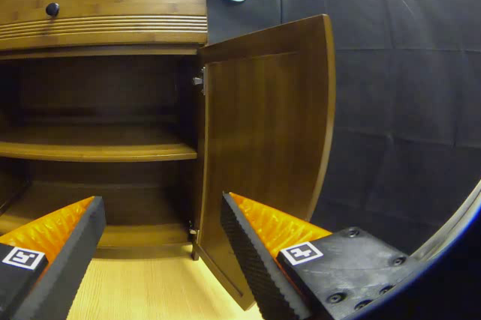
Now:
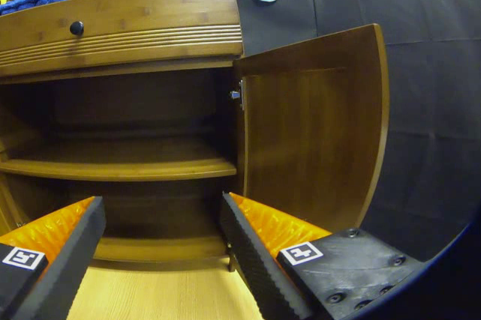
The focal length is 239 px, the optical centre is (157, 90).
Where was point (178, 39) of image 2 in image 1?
[148, 25]
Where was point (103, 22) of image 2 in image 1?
[78, 6]
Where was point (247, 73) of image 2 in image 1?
[209, 61]
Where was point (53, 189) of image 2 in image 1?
[15, 174]
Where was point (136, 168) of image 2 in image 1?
[99, 149]
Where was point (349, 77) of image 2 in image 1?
[301, 58]
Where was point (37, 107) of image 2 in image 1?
[3, 90]
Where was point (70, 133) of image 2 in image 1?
[34, 118]
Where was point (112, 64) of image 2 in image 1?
[83, 46]
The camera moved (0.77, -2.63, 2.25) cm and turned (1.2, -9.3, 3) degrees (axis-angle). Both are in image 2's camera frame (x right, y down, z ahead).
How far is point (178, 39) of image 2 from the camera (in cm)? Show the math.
Match in image 1: (148, 25)
Lens distortion: too large to triangulate
Depth by eye ≈ 40.3 cm
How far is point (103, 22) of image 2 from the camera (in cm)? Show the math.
Match in image 1: (78, 6)
Lens distortion: too large to triangulate
Depth by eye ≈ 41.1 cm
